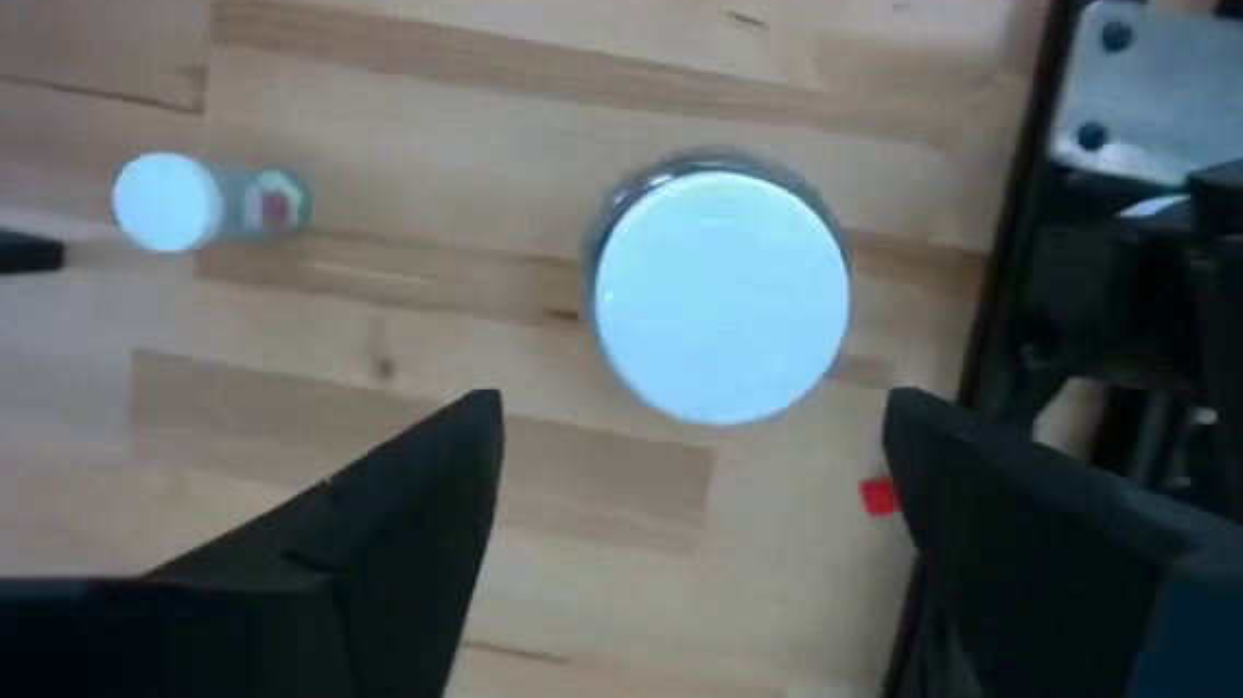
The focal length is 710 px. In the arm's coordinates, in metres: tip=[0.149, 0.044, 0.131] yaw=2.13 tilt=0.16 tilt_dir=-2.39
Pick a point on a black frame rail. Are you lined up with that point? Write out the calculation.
Black frame rail: at (1044, 195)
Going straight down, the gripper lands at: (693, 365)
Error right in the picture ≈ 0.116 m
Error up in the picture ≈ 0.031 m
Picture right, in the arm's axes = (cos(yaw), sin(yaw)) = (cos(2.13), sin(2.13)) = (-0.531, 0.848)
Picture up, in the arm's axes = (-sin(yaw), cos(yaw)) = (-0.848, -0.531)
Move = error right × picture right + error up × picture up = 0.116 × (-0.531, 0.848) + 0.031 × (-0.848, -0.531) = (-0.088, 0.082) m
Target = tip + move = (0.149, 0.044) + (-0.088, 0.082) = (0.061, 0.126) m
Length of the move = √((-0.088)² + 0.082²) = 0.120 m
Lined up (within 0.02 m)? 0.120 ≥ 0.02, so no
